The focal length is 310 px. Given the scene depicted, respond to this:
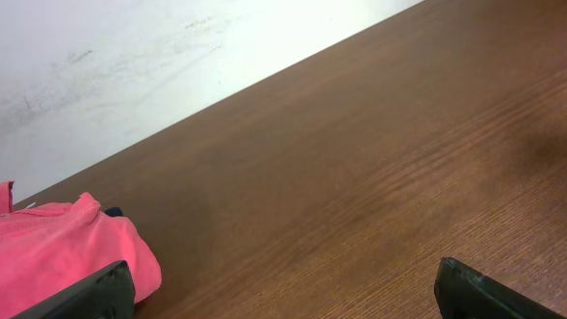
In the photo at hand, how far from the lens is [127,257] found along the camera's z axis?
0.24 meters

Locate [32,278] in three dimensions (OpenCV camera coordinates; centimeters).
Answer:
(-15.8, 7.5, 19.4)

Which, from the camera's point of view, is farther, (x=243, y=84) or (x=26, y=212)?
(x=243, y=84)

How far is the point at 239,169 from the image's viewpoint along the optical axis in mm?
424

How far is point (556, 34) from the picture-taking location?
43.8cm

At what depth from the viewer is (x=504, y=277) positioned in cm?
22.0

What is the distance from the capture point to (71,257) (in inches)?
8.42

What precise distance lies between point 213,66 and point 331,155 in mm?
324

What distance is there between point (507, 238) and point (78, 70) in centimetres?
60.6

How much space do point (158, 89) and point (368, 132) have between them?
0.39 metres

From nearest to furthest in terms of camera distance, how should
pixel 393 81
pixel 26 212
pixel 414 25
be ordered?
pixel 26 212 → pixel 393 81 → pixel 414 25

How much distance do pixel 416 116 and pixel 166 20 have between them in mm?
422

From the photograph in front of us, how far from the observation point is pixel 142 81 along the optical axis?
0.55m

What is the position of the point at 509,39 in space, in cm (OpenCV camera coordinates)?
(34.1, -18.0, 46.6)

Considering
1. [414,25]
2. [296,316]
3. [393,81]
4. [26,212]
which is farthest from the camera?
[414,25]

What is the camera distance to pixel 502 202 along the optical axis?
0.870ft

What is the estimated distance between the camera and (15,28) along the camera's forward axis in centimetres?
45.0

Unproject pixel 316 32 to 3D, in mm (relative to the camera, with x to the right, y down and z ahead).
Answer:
(66, -257, 635)

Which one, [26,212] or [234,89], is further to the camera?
[234,89]

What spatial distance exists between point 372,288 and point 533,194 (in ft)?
0.53

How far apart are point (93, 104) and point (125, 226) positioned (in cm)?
37.3

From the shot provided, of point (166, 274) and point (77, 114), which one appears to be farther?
point (77, 114)

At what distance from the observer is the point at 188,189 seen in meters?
0.42
